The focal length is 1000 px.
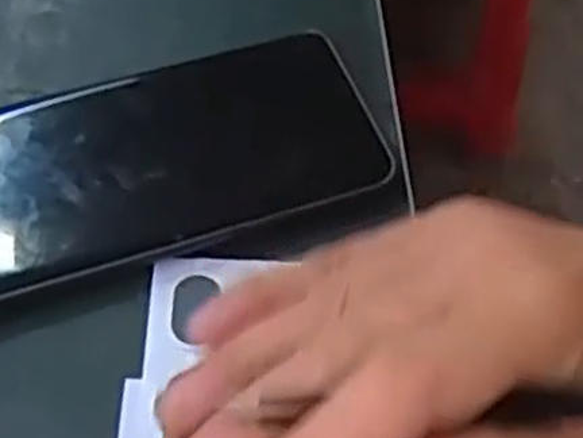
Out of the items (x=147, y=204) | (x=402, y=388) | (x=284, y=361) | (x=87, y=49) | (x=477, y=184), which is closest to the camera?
(x=402, y=388)

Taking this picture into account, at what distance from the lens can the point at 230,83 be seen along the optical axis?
0.36 meters

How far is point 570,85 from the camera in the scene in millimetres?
1282

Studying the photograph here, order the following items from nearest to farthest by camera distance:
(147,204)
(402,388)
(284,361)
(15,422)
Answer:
1. (402,388)
2. (284,361)
3. (15,422)
4. (147,204)

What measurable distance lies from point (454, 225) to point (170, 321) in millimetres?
107

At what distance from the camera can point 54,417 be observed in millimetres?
303

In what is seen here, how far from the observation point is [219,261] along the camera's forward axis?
0.33 metres

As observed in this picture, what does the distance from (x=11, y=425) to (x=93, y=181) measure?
0.09 metres

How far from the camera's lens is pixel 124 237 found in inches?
12.86

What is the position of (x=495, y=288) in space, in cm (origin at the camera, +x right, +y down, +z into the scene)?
(4.7, 1.6, 23.2)

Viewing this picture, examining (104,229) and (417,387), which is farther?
(104,229)

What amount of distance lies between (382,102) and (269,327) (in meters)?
0.14

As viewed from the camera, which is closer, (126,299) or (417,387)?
(417,387)

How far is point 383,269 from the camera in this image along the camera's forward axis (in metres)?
0.25

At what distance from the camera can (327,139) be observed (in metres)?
0.35

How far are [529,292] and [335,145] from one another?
137mm

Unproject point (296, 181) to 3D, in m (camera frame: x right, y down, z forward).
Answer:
(0.002, -0.013, 0.345)

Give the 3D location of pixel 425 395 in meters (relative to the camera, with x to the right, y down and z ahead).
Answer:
(0.029, 0.037, 0.212)

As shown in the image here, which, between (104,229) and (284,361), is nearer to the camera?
(284,361)

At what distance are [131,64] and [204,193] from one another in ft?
0.23

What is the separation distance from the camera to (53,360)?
311mm

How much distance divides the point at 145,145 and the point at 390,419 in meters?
0.17

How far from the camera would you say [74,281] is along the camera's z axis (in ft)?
1.06
